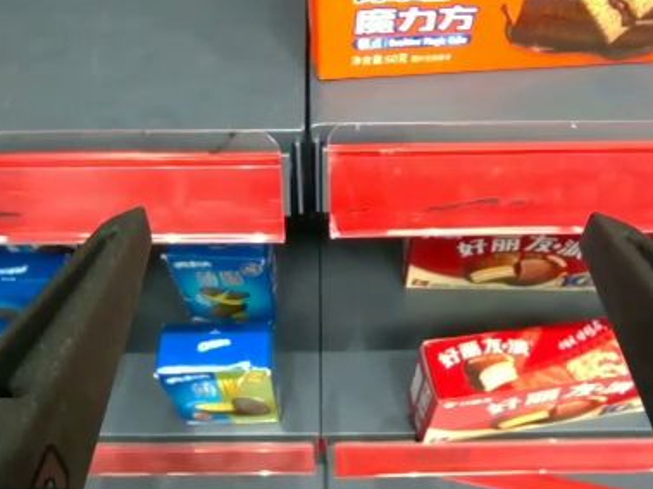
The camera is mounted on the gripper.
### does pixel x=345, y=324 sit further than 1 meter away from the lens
no

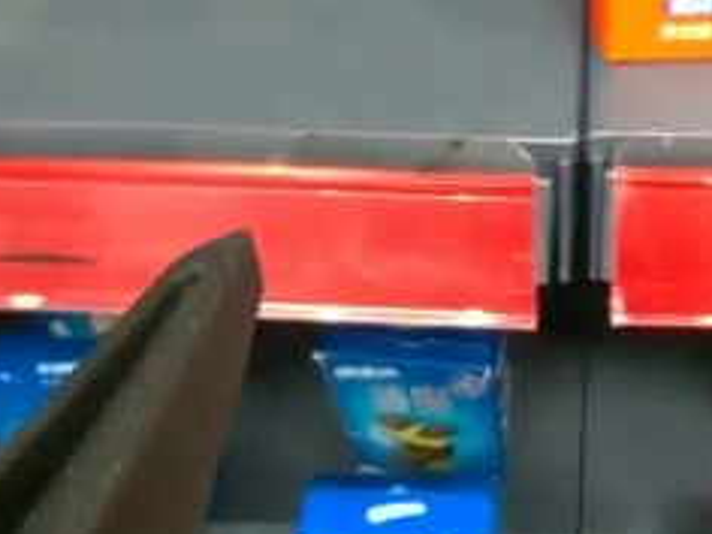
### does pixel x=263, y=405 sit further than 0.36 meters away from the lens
yes

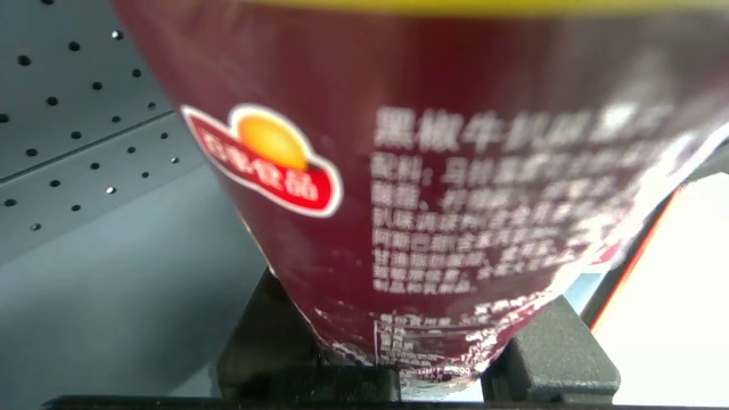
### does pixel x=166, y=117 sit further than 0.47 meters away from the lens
no

